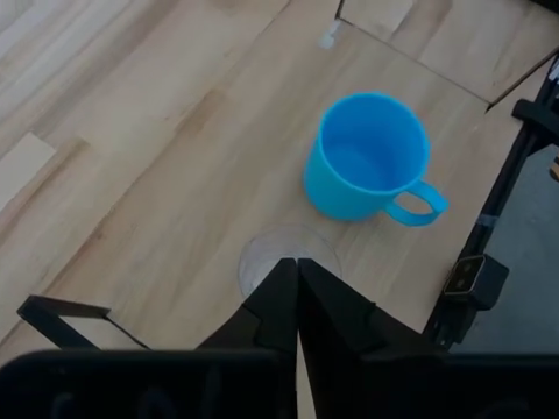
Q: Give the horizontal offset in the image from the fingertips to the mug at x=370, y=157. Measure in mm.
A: right: 92
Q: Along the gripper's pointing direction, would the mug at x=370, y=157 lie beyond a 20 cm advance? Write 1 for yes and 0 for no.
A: 1
